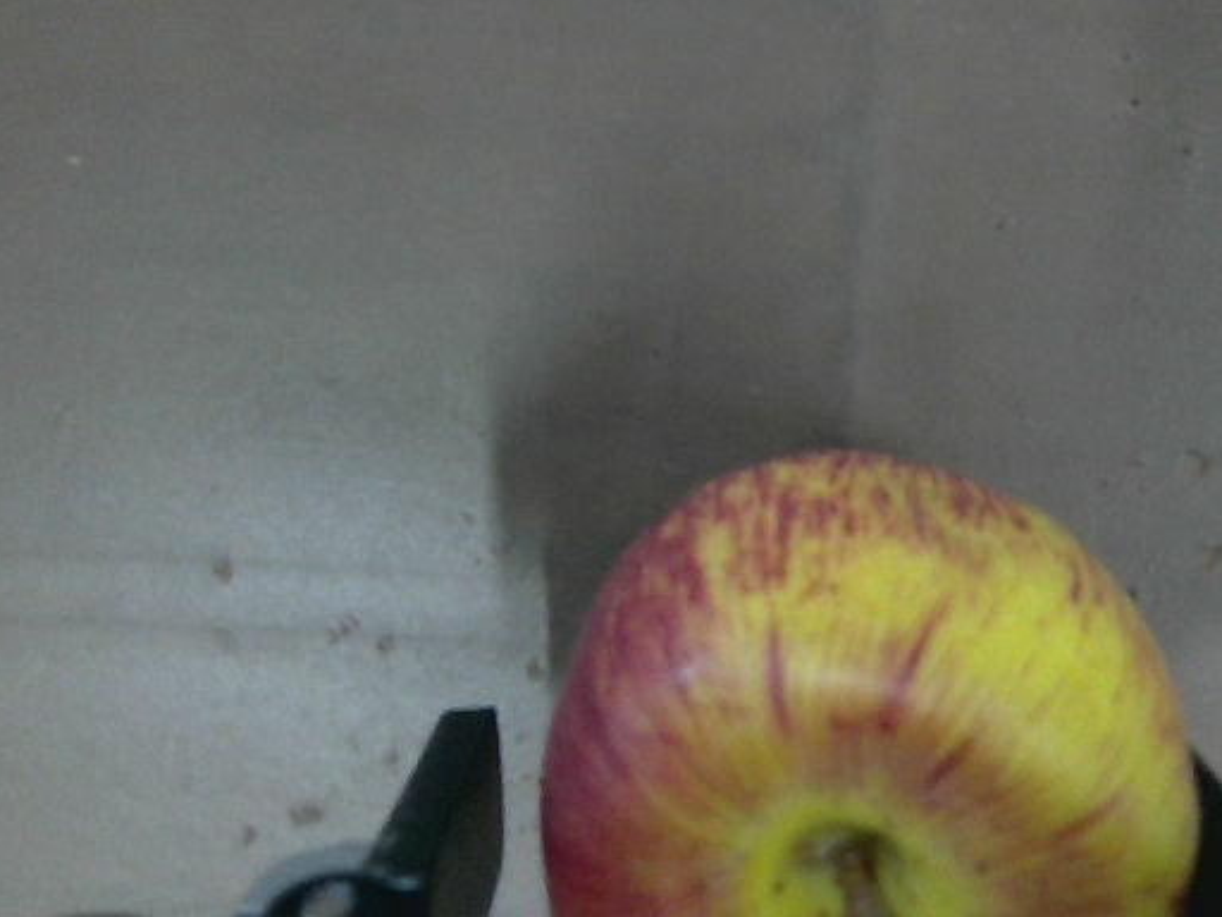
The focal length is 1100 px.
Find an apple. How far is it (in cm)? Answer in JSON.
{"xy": [862, 691], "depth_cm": 9.6}
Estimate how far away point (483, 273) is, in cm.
14.6
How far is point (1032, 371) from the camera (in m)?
0.149
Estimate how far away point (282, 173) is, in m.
0.144
